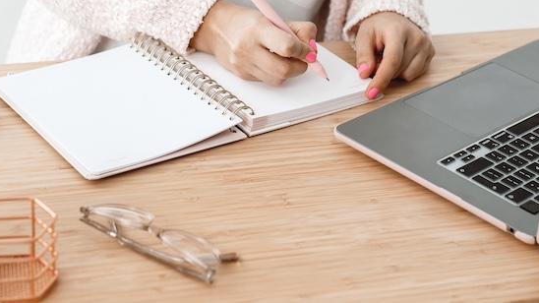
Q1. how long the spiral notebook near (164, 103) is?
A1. 30.5 cm.

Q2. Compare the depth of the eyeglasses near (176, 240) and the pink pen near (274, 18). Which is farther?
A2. The more distant is the pink pen.

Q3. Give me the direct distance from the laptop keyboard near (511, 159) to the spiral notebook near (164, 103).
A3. roughly 29.8 cm

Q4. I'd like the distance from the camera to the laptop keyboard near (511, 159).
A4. Around 104.6 cm.

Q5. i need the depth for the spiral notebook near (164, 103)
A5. Approximately 110.4 cm.

